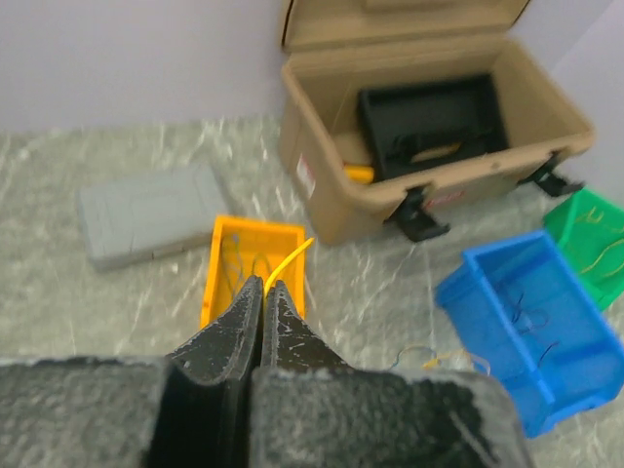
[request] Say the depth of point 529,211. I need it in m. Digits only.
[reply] 0.802
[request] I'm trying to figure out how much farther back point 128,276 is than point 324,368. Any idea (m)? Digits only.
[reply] 0.479
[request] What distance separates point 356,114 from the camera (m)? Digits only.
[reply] 0.720
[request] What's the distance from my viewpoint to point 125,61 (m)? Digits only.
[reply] 0.586
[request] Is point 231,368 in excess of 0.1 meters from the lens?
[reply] No.
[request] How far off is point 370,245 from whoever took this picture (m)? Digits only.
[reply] 0.677
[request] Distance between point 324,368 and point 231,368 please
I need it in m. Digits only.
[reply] 0.016
